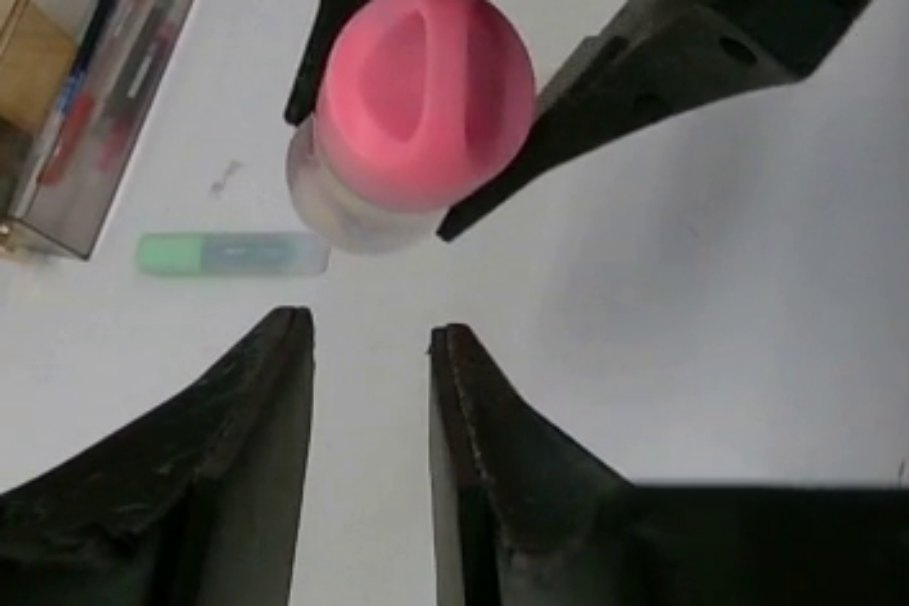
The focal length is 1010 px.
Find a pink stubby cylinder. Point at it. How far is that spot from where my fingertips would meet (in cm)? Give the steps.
Where the fingertips would meet: at (364, 342), depth ≈ 14.9 cm
Pink stubby cylinder: at (424, 106), depth ≈ 18.8 cm
Forward = object depth - fingertip depth = 18.8 - 14.9 = 3.9 cm
Right of the fingertips ≈ 1.0 cm
Down from the fingertips ≈ -4.0 cm
Straight-line distance = sqrt(forward^2 + right^2 + down^2) = sqrt(3.9^2 + 1.0^2 + (-4.0)^2) = 5.7 cm
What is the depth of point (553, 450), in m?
0.095
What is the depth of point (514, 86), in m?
0.194
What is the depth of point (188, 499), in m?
0.081
